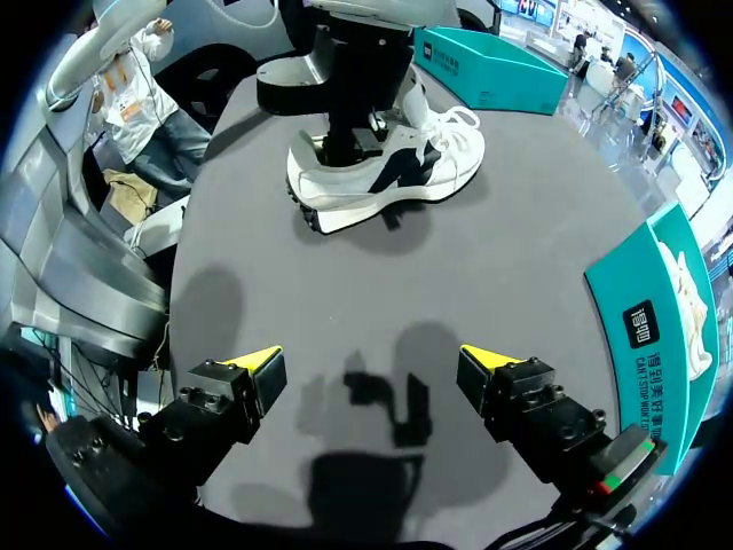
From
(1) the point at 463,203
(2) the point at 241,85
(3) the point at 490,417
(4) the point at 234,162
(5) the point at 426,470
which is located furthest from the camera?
(2) the point at 241,85

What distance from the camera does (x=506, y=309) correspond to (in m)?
0.248

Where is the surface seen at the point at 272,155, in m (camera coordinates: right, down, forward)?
(-0.185, -0.202, 0.392)

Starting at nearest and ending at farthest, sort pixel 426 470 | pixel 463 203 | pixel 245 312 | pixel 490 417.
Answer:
pixel 490 417, pixel 426 470, pixel 245 312, pixel 463 203

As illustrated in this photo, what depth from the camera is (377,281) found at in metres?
0.275

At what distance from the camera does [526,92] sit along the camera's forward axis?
0.377m

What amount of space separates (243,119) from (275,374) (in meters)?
0.639

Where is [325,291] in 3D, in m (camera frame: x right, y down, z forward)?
(-0.052, 0.031, 0.274)

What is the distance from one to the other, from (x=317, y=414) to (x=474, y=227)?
292mm

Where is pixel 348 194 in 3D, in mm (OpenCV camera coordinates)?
(-25, -77, 259)

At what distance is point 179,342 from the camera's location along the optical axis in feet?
0.824

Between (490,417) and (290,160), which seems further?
(290,160)

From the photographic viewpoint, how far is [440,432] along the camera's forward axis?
0.648ft

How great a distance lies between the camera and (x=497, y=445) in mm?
181

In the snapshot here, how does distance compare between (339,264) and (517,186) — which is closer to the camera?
(339,264)

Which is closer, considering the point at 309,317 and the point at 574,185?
the point at 309,317

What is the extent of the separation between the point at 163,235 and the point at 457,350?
930mm

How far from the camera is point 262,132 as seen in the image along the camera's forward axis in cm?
43.5

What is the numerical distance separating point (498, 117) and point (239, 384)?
0.606 meters

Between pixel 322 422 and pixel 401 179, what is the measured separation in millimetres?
284

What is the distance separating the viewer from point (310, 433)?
0.670 feet

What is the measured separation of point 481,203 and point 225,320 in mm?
381

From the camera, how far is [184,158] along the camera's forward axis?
85.4cm
